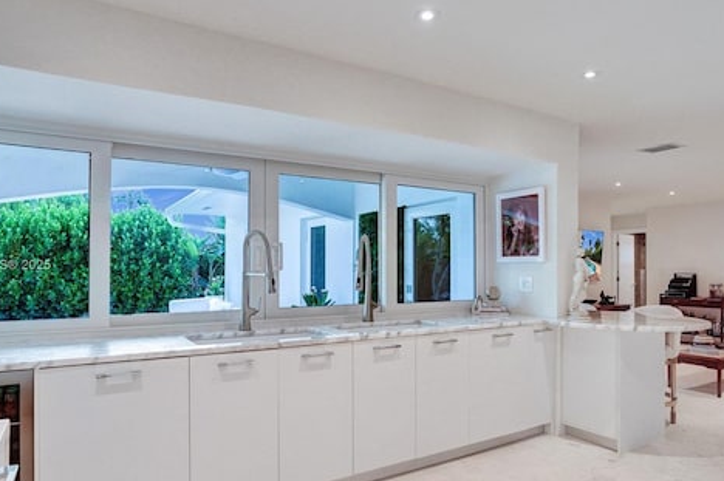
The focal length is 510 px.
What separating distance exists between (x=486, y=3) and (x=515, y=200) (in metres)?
2.10

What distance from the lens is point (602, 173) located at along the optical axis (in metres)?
6.24

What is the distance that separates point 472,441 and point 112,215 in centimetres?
258

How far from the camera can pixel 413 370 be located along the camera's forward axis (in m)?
3.01

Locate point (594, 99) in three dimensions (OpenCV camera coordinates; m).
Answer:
(1.57, -0.94, 3.52)

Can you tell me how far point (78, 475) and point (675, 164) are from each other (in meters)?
6.20

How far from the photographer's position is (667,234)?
31.2ft

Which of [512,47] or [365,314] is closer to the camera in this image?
[512,47]

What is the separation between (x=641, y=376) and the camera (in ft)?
11.5

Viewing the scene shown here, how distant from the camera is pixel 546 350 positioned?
3684 mm

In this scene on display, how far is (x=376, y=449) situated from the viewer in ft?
9.31

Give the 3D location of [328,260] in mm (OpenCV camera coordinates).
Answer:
(-236, 146, 3554)

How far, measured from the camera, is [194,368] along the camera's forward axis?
7.49ft

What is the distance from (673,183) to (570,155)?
13.1 feet

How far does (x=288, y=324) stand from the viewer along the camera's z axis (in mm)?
3242

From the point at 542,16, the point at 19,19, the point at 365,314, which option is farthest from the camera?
the point at 365,314

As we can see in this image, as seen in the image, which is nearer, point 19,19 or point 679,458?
point 19,19

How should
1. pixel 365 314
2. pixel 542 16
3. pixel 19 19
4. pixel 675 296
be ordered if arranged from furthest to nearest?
1. pixel 675 296
2. pixel 365 314
3. pixel 542 16
4. pixel 19 19

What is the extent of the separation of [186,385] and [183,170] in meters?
1.34

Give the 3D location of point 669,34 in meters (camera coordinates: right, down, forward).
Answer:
(1.51, -1.01, 2.61)

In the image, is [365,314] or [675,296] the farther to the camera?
[675,296]

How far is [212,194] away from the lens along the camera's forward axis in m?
3.11

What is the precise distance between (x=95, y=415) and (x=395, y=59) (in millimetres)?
2272
